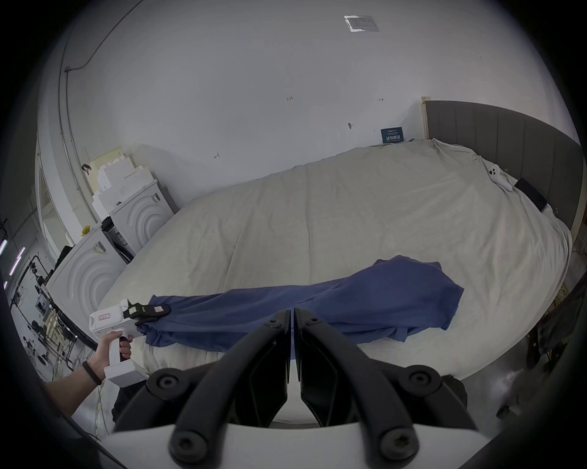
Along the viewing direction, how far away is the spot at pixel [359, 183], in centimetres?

Looks like 59.9 cm.

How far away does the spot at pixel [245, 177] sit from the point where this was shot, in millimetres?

1247 mm.

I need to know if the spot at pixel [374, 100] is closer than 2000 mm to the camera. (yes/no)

Yes

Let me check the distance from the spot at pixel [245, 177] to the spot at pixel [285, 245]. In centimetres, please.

About 99.0 cm apart.

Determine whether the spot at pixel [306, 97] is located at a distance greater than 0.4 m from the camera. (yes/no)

Yes

